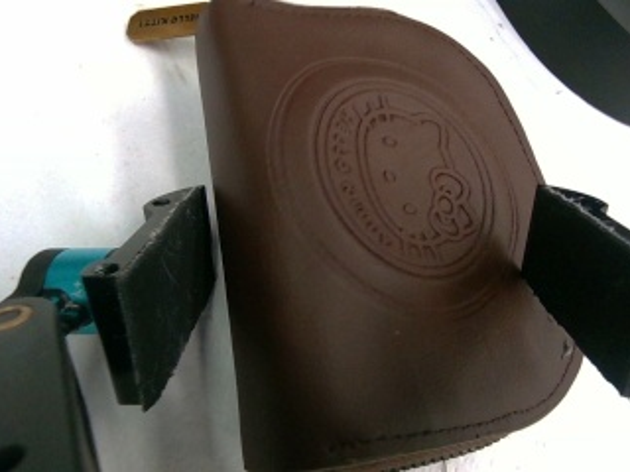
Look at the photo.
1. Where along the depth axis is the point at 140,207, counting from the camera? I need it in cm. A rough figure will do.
10 cm
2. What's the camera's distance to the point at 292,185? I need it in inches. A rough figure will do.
3 in
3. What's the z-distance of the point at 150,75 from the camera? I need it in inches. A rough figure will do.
5 in
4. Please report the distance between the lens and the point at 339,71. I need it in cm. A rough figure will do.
10 cm
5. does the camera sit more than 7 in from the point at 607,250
Nope
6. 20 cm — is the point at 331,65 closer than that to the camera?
Yep
